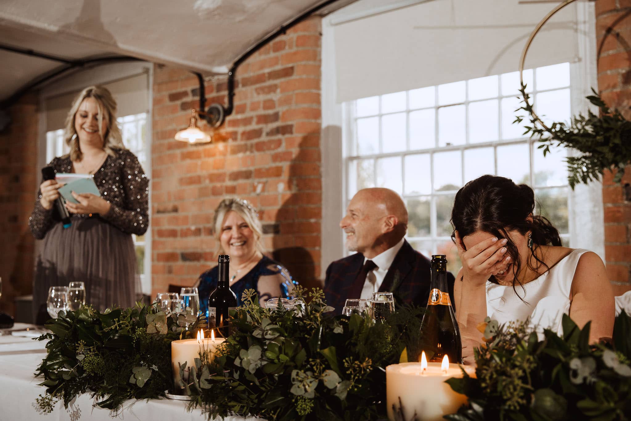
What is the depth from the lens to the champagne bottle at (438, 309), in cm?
104.2
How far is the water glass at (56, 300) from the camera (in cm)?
172.7
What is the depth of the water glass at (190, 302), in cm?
154.3
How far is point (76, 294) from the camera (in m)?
1.793
